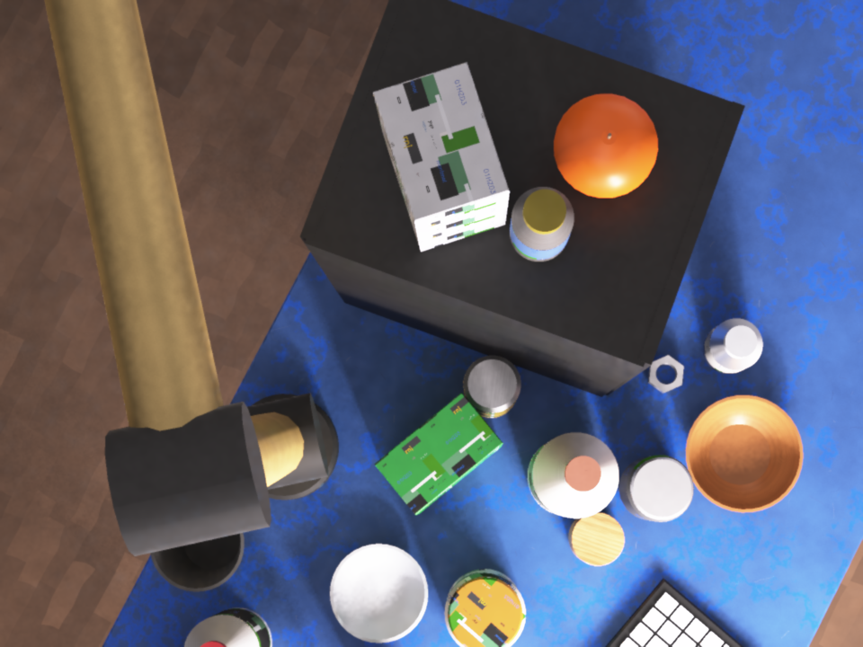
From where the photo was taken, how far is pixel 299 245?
2.78 metres

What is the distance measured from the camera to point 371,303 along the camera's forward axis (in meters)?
1.83

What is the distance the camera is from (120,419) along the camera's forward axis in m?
2.76

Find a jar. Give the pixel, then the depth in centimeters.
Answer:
(656, 488), 180.6 centimeters

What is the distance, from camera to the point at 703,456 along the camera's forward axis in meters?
1.92

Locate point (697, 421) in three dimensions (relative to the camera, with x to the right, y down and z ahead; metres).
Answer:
(0.257, 0.095, 1.898)

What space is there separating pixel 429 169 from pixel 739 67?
73.4cm

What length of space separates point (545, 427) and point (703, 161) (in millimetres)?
518

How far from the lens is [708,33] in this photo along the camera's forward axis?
1967 millimetres

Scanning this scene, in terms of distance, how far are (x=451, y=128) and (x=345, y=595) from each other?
0.72 meters

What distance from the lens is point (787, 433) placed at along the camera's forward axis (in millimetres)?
1909

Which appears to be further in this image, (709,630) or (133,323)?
(709,630)

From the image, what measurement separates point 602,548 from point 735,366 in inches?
8.44

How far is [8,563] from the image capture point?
2.75m

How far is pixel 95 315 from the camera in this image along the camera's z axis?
9.102ft

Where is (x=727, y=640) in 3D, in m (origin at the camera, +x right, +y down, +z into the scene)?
(0.287, 0.307, 1.902)

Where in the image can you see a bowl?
(744, 454)

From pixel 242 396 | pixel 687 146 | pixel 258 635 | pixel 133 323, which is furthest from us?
pixel 242 396

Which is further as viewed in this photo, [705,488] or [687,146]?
[705,488]
